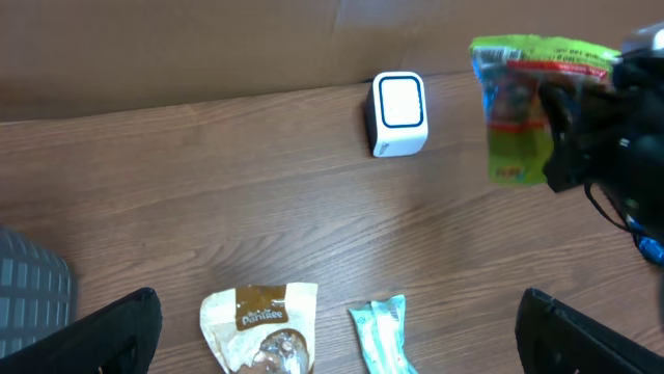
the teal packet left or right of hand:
Right
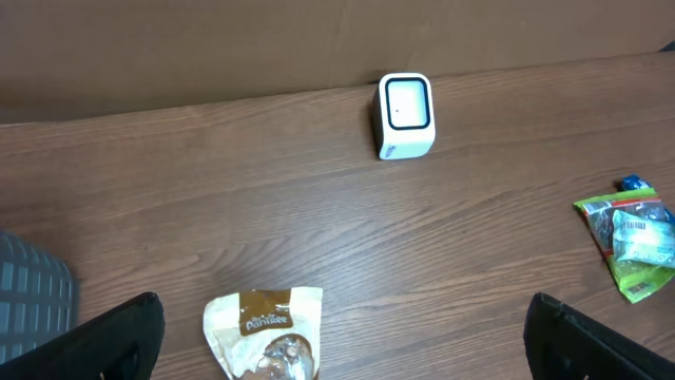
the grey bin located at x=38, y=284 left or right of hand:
Left
